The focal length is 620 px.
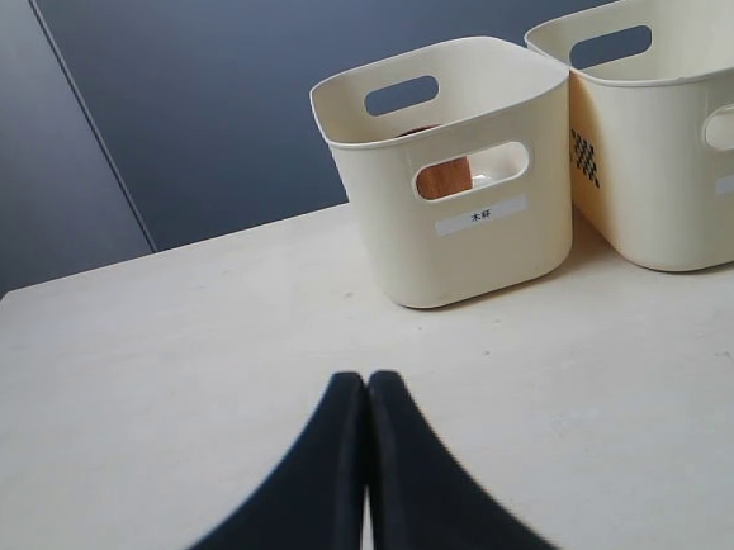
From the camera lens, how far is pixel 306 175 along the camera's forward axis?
1.069 meters

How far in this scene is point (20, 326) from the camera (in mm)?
658

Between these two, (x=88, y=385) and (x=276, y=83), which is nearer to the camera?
(x=88, y=385)

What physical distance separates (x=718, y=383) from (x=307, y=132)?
0.790 metres

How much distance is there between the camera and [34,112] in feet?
3.183

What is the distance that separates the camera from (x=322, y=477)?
81 millimetres

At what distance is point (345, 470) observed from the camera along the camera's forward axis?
0.278 feet

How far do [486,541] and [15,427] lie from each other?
0.538 metres

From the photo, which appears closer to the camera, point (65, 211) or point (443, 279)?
point (443, 279)

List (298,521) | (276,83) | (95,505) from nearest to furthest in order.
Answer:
(298,521) → (95,505) → (276,83)

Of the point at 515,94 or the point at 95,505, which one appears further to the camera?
the point at 515,94

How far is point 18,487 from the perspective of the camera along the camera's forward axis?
1.461 ft

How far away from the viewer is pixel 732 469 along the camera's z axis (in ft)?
1.062

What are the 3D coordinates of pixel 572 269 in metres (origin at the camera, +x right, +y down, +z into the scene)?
(0.166, -0.005, 0.510)

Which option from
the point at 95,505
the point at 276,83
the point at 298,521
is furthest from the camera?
the point at 276,83

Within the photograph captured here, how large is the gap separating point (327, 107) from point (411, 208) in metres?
0.184

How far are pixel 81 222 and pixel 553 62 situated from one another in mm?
852

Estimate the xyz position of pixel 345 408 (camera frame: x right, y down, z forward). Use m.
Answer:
(-0.003, 0.021, 0.100)

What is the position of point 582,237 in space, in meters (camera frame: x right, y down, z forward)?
(0.187, -0.033, 0.545)

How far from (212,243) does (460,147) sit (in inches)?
15.18

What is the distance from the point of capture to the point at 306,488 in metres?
0.078

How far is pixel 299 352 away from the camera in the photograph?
19.71 inches

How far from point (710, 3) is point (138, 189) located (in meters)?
0.862
